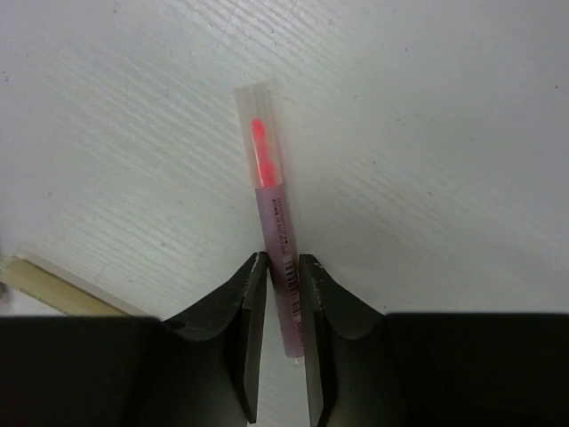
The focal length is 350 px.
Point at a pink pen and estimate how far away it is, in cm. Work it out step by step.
Pixel: (270, 209)
Edges: (262, 224), (290, 218)
Span in the image = √((290 - 262)² + (224 - 218)²) = 29 px
True span ≈ 1.2 cm
Depth = focal length × true span / span in the image = 350 × 1.2 / 29 = 14.5 cm
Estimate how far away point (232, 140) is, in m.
0.139
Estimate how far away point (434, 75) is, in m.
0.130
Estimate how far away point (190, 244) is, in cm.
15.0
